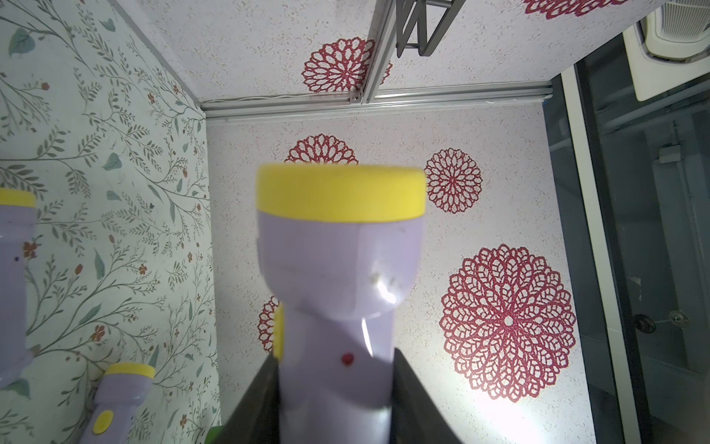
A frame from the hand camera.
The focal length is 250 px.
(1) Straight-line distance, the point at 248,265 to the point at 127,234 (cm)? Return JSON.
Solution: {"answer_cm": 33.7}
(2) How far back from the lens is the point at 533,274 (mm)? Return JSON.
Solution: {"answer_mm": 695}
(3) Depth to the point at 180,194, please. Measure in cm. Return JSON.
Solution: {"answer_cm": 43.6}
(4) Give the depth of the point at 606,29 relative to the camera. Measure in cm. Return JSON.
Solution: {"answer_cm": 51.9}
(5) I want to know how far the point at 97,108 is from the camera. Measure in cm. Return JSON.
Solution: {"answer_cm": 28.0}
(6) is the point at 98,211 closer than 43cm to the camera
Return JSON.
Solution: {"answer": true}
